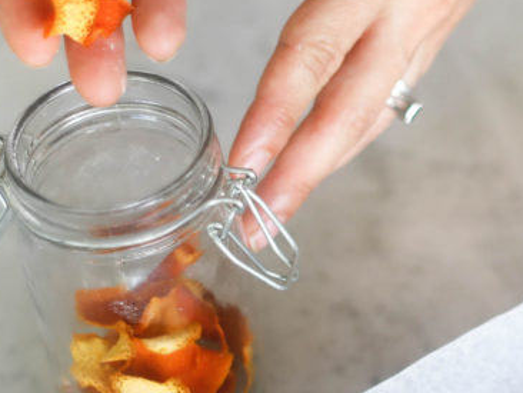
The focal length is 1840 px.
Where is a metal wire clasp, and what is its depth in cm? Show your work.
Position in the image: (266, 232)
Endpoints: (223, 167), (286, 287)
Span in the image = √((286 − 223)² + (287 − 167)²) = 136 px
True span ≈ 4.9 cm
Depth = focal length × true span ÷ span in the image = 1840 × 4.9 ÷ 136 = 66.3 cm
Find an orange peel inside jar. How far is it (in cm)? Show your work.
Position in the image: (160, 340)
Endpoints: (70, 339), (250, 342)
Span in the image = √((250 − 70)² + (342 − 339)²) = 180 px
True span ≈ 6.5 cm
Depth = focal length × true span ÷ span in the image = 1840 × 6.5 ÷ 180 = 66.4 cm
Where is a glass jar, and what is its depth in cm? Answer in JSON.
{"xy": [106, 260], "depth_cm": 64.7}
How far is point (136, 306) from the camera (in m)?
0.66
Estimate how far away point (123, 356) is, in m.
0.65
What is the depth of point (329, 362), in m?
0.75
